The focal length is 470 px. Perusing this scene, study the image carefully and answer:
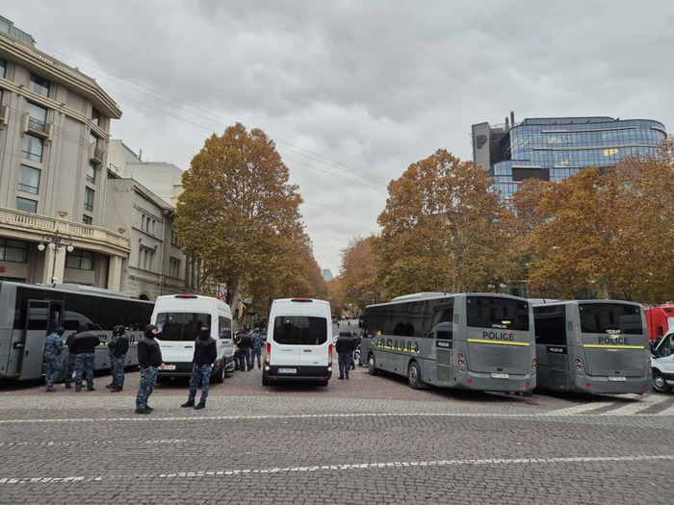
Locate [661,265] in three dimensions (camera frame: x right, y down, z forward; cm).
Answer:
(1835, 76, 2644)

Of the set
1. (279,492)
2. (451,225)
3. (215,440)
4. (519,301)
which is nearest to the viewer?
(279,492)

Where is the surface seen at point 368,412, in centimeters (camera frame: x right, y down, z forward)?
(71, 363, 1059)

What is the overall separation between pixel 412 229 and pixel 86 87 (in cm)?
2811

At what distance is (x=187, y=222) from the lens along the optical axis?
36812 mm

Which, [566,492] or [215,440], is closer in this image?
[566,492]

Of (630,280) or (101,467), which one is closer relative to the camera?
(101,467)

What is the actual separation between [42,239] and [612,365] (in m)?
31.7

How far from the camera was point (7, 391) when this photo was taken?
1348 centimetres

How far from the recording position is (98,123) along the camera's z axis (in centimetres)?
4119

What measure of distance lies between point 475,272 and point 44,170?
1288 inches

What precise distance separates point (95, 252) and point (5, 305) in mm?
24794

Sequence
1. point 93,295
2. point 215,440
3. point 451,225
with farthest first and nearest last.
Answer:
point 451,225 → point 93,295 → point 215,440

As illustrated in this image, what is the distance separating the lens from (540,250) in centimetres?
3000

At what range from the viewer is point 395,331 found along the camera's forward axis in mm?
17172

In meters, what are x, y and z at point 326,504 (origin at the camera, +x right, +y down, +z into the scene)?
(-0.10, 2.59, 4.79)

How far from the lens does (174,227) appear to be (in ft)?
127

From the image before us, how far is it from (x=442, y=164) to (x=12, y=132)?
102 ft

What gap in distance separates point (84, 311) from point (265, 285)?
2190cm

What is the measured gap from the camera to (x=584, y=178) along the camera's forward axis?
29.5 m

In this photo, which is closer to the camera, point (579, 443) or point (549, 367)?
point (579, 443)

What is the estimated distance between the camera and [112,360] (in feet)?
44.5

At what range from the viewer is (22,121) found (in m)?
33.4
